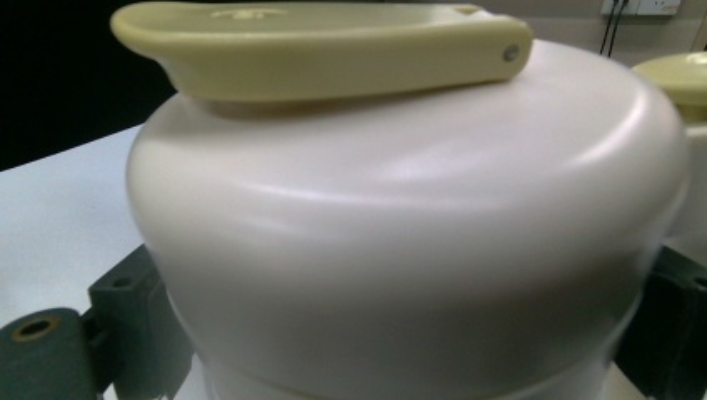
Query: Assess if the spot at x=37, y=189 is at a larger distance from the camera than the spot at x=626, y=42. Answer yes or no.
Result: no
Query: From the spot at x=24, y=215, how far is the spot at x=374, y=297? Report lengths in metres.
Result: 0.317 meters
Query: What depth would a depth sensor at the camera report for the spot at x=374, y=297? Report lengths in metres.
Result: 0.042 meters
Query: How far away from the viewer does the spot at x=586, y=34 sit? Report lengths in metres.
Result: 1.116 meters
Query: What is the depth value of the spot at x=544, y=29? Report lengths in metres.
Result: 1.175 meters
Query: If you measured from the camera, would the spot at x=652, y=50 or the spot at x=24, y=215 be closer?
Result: the spot at x=24, y=215
